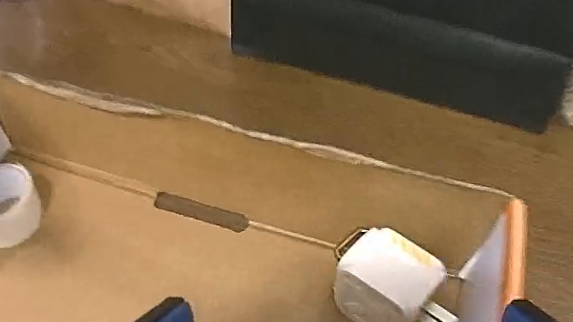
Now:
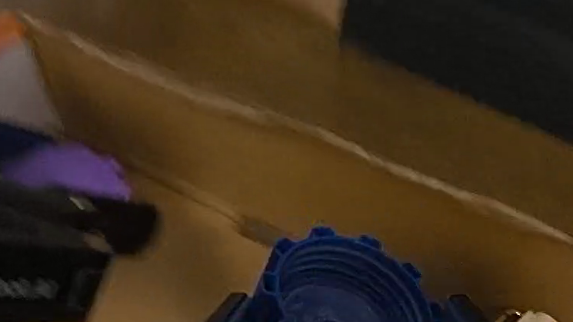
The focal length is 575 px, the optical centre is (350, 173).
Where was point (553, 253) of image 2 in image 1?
[385, 180]
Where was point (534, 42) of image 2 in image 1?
[387, 23]
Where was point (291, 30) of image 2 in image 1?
[193, 44]
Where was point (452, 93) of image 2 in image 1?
[330, 76]
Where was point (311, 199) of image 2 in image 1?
[204, 169]
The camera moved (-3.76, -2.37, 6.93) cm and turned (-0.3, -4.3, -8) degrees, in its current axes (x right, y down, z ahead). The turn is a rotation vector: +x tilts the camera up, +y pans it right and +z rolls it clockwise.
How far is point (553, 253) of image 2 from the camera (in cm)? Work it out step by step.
In image 1: (385, 180)
Lens distortion: too large to triangulate
Depth ≈ 19.8 cm
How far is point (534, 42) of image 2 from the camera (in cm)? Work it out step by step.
In image 1: (387, 23)
Lens distortion: too large to triangulate
Depth ≈ 31.5 cm
